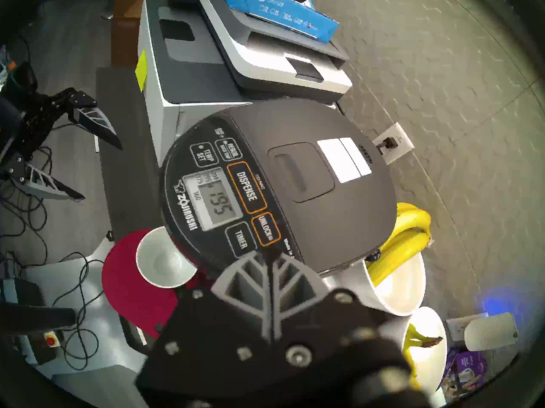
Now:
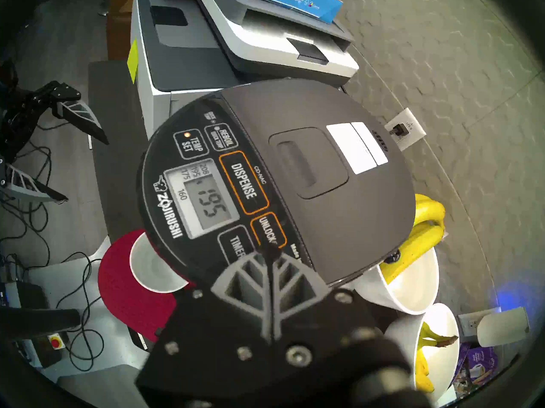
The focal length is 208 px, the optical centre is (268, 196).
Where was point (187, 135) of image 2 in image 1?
[201, 147]
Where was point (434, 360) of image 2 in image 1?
[422, 362]
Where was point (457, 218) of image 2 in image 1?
[443, 226]
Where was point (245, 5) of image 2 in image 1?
[249, 27]
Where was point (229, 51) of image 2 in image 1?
[233, 69]
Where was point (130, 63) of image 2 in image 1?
[138, 72]
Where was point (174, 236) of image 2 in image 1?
[191, 228]
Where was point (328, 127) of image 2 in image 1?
[318, 142]
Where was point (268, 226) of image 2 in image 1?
[266, 223]
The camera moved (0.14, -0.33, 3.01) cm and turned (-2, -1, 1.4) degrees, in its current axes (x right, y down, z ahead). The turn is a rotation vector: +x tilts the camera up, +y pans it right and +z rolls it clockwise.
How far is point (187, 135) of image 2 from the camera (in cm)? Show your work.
Match in image 1: (201, 147)
Lens distortion: small
Without the rotation = (201, 147) rotated by (2, 1, -1.4) degrees = (203, 141)
Disparity in x = 203 - 187 = 16 px
Pixels from centre = 203 - 268 = -65 px
Depth = (focal length * move right - pixels from centre * move ahead) / disparity = (208 * 0.14 - (-65) * 3.01) / 16 = (29.12 - (-195.65)) / 16 = 224.77 / 16 = 14.0 cm
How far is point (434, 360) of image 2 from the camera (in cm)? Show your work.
Match in image 1: (422, 362)
Lens distortion: too large to triangulate
Estimated depth ~ 36.7 cm
